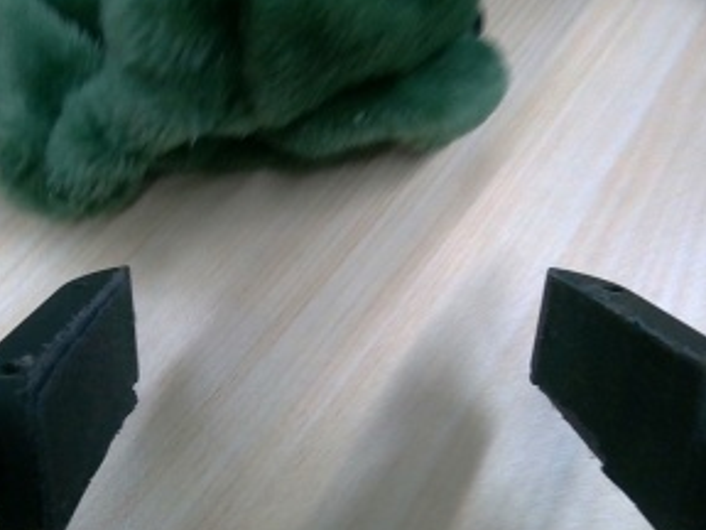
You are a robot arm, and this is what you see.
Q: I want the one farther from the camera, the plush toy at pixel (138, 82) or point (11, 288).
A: point (11, 288)
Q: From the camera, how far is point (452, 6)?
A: about 4.0 in
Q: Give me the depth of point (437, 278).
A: about 5.1 in
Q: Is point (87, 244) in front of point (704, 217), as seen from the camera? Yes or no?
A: yes
